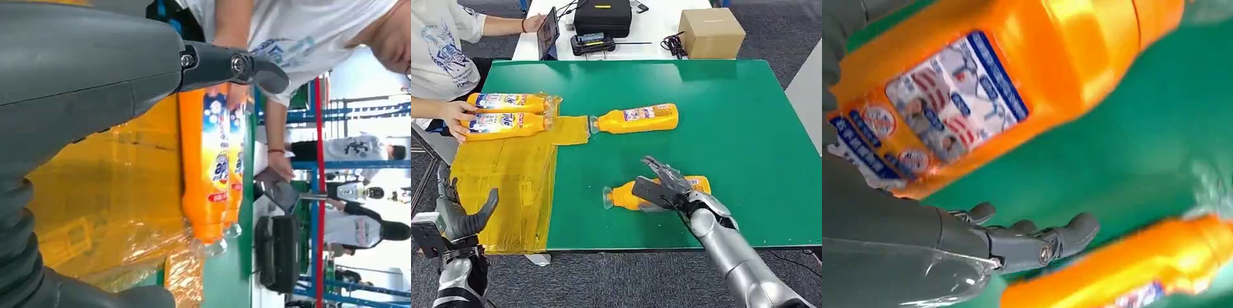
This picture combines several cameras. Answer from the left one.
> How far does the camera sit from the surface at (289, 252)?
Approximately 34.0 in.
> Can you tell if the surface at (178, 125) is closer to the camera than the surface at (273, 110)?
Yes.
> Does the surface at (208, 207) sit beyond the 7 in mark from the camera?
Yes.
> what is distance between the surface at (273, 110) and the surface at (208, 207)
Approximately 24.2 in.
> Find the distance between the surface at (289, 252) and the surface at (178, 125).
Approximately 25.3 in.
